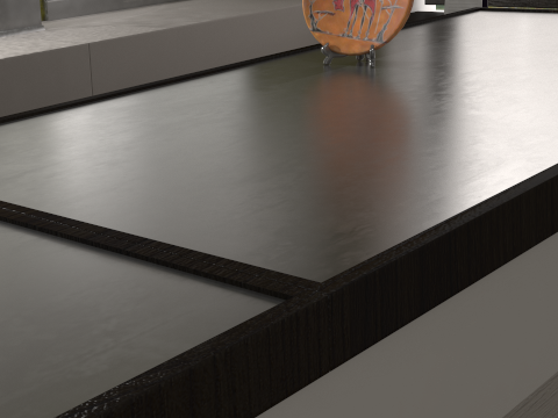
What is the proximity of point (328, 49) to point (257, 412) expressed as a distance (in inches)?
39.1

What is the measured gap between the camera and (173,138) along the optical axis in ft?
3.67

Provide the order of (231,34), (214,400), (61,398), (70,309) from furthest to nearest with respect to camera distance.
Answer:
(231,34)
(70,309)
(214,400)
(61,398)

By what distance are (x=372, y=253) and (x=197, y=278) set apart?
130 millimetres

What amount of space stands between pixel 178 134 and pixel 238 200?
0.27 meters

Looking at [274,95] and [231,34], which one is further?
[231,34]

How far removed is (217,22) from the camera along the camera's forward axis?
258cm

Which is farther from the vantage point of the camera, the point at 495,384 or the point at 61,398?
the point at 495,384

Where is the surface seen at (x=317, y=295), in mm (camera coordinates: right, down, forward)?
(24, 54, 665)

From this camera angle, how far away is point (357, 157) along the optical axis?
1017 millimetres

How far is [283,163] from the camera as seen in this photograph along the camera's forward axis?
3.29 ft

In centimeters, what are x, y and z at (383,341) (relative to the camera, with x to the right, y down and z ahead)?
(7, 9, 74)

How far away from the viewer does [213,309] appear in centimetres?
66

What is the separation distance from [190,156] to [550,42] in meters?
0.85

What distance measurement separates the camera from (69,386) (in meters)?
0.56

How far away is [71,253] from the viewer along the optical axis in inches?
30.1

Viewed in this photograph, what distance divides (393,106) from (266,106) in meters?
0.15

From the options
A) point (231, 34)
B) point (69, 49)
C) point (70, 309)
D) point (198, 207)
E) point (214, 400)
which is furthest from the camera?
point (231, 34)

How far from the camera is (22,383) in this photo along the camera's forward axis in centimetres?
56

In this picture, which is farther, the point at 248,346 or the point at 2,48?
the point at 2,48

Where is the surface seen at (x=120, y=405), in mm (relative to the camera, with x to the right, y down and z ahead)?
(-81, 101, 528)

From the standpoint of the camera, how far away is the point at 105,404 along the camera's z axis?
528 mm

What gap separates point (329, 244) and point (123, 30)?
177 centimetres
